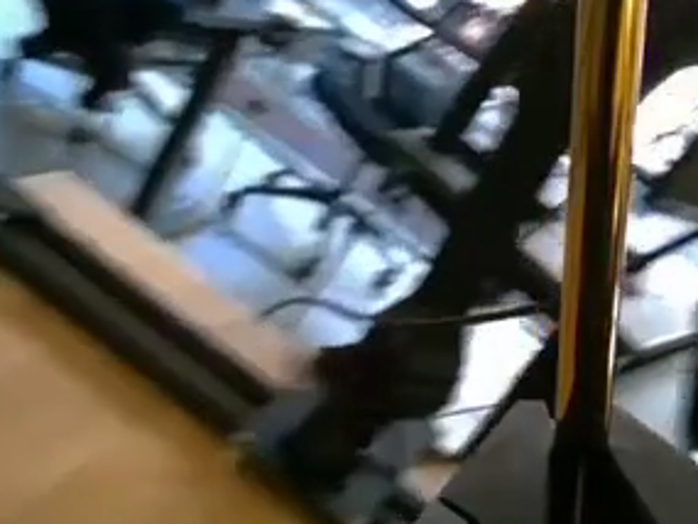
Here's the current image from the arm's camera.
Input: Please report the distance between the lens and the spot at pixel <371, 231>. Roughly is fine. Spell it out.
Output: Three hundred twenty-one centimetres
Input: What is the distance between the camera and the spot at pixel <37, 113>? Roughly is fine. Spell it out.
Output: Two hundred eighty-eight centimetres
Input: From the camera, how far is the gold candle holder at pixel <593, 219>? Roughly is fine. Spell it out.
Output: Nine centimetres
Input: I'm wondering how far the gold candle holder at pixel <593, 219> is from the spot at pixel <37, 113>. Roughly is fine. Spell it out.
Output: Three hundred two centimetres
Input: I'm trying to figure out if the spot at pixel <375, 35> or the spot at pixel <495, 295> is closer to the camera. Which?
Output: The spot at pixel <495, 295>
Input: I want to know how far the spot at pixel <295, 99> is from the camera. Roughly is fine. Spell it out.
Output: Three hundred ten centimetres
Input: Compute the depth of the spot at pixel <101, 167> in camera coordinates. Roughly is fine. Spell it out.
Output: Two hundred seventy-seven centimetres
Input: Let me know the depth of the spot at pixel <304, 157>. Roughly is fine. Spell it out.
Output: Three hundred seventeen centimetres
